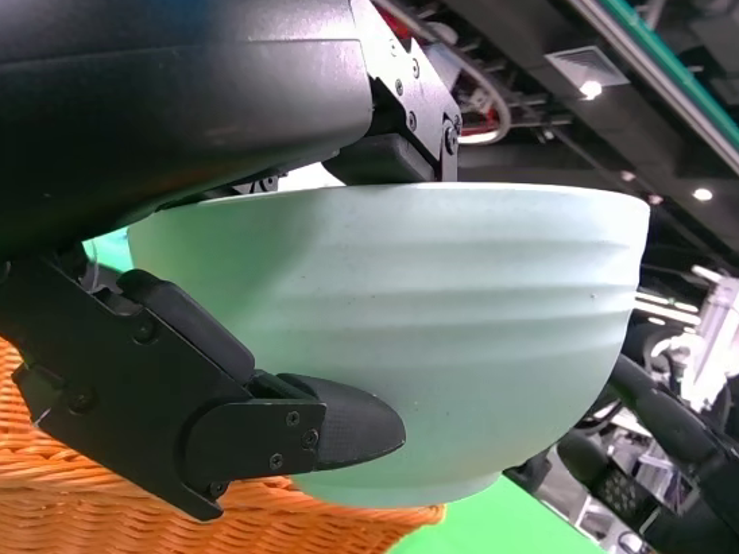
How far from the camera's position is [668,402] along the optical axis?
319mm

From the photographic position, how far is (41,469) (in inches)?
7.85

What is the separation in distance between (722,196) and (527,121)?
1956 millimetres

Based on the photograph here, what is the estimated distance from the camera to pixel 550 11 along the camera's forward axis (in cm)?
395.1

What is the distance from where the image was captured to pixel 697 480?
31.1 cm

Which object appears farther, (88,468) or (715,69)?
(715,69)

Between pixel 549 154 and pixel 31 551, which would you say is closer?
pixel 31 551

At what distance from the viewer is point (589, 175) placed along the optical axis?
5.471 metres

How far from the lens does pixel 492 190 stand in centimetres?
9.7

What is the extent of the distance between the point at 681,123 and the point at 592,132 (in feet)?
2.774

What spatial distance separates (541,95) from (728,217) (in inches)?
89.67

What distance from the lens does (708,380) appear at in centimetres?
236.3

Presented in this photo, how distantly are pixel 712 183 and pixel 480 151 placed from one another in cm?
238.5

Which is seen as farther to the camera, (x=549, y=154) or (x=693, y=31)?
(x=549, y=154)

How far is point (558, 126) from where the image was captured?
4958 mm

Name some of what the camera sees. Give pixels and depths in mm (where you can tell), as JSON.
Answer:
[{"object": "bowl", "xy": [442, 332]}, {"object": "basket", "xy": [107, 526], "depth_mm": 231}]

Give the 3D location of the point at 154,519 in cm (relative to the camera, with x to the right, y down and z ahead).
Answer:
(-9.7, 11.0, 23.8)

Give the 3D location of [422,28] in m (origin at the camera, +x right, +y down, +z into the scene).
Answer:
(0.457, -2.127, 4.485)
